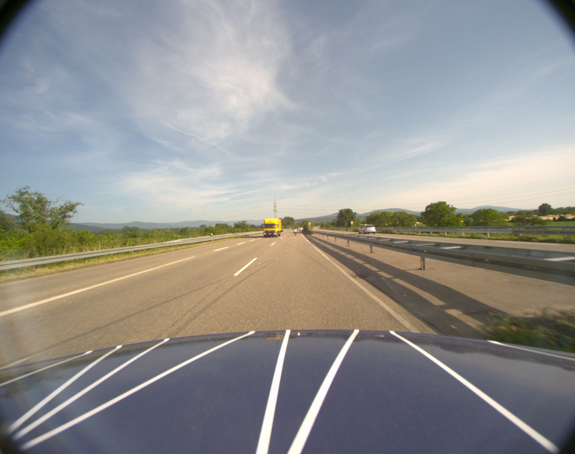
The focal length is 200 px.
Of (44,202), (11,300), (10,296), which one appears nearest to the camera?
(11,300)

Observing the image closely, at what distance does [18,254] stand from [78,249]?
3532mm

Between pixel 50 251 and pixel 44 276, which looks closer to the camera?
pixel 44 276

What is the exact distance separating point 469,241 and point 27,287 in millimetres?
24473

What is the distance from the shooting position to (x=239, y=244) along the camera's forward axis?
21.1m

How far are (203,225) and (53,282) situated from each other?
35.0m

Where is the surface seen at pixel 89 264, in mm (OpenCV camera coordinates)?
(-10860, 1919, 11042)

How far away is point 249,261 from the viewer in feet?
34.2

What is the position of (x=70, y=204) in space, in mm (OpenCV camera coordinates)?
(-38098, -4316, 35219)

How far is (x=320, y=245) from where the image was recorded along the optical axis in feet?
59.6

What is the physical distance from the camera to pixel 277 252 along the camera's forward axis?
13.7 metres

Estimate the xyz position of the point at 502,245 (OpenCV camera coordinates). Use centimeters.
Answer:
(1292, 96, 1218)

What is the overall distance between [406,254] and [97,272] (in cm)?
1244

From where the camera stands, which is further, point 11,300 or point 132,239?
point 132,239

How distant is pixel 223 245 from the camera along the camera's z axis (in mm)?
20429

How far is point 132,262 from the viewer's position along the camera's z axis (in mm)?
11901

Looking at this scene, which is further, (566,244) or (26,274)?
(566,244)

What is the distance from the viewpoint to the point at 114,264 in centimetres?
1158

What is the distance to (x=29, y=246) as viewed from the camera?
14.6 m

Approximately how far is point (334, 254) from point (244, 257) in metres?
5.23

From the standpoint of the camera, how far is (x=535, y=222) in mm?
62668

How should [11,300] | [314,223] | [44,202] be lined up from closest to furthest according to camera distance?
[11,300]
[44,202]
[314,223]

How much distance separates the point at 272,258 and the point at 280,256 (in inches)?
22.6
